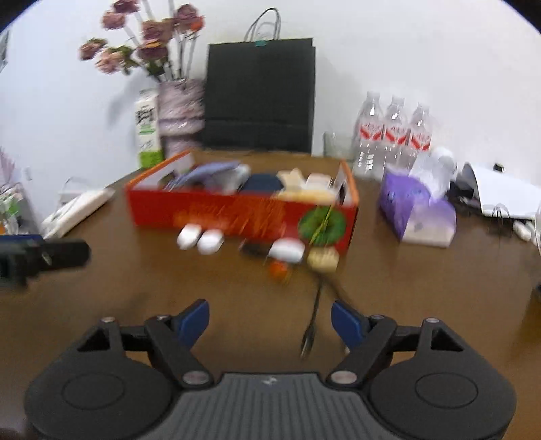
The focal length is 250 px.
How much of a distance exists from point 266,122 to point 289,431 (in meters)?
0.546

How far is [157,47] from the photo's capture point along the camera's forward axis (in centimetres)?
36.4

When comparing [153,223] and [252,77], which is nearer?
[153,223]

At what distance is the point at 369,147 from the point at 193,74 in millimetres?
489

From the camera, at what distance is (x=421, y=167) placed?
37.1 centimetres

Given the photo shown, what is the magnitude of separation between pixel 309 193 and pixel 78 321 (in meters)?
0.320

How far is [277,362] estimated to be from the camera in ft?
0.611

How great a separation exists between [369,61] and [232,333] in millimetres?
624

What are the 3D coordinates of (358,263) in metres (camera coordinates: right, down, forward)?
(0.105, 0.024, 0.297)

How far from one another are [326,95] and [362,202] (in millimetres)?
292

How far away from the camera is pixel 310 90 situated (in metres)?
0.434

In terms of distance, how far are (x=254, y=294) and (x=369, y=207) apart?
0.950ft

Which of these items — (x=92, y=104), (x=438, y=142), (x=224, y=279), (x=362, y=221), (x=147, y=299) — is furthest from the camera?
(x=92, y=104)

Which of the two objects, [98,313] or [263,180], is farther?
[263,180]

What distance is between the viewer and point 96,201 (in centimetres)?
39.5

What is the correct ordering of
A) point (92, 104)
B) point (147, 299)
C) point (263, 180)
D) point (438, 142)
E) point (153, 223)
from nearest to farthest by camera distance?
1. point (147, 299)
2. point (153, 223)
3. point (263, 180)
4. point (438, 142)
5. point (92, 104)

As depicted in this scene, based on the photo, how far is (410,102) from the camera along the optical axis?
0.475 metres

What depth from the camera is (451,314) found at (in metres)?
0.221

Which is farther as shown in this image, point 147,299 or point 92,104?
point 92,104

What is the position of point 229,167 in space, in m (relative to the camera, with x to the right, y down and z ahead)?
(-0.072, -0.127, 0.402)

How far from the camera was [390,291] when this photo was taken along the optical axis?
256 millimetres

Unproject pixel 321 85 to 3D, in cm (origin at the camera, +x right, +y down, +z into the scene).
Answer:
(11.8, -38.1, 51.4)

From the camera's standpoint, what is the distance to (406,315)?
22.6 centimetres
